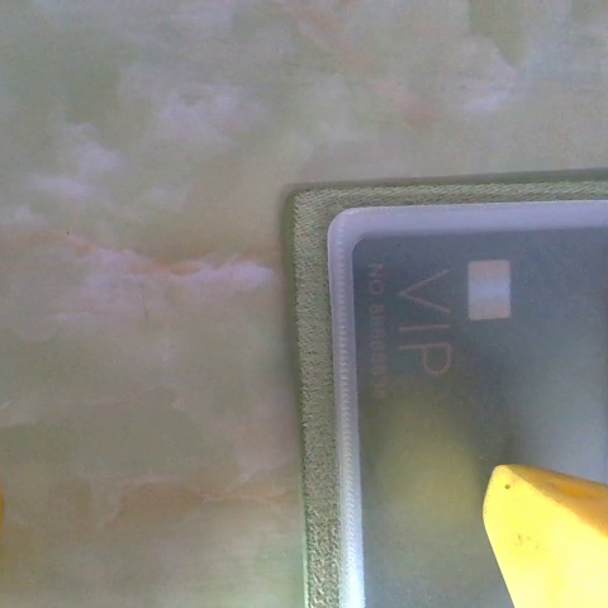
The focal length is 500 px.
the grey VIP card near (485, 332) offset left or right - 4.8 cm right
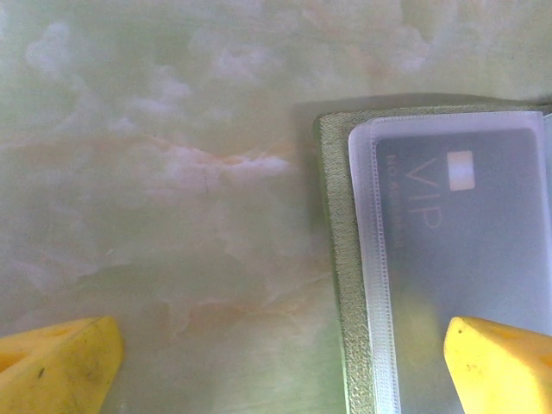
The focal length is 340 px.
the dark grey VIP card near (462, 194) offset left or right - 5.4 cm right
